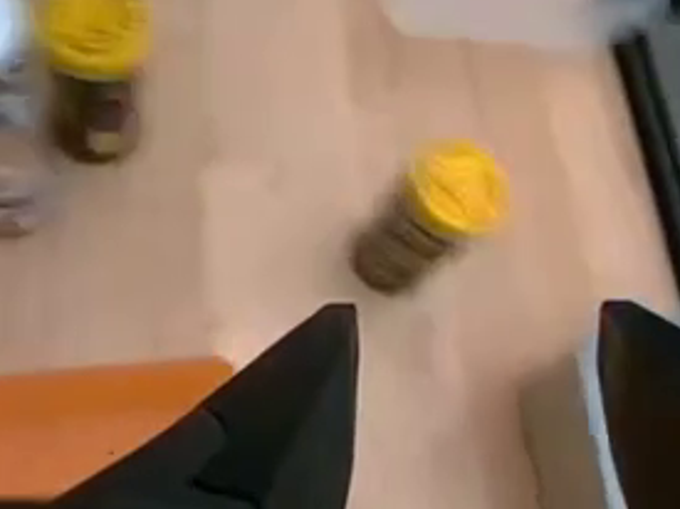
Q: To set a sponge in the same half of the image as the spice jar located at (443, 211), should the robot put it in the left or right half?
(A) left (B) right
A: (B)
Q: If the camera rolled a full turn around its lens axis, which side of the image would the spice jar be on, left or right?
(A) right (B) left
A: (A)
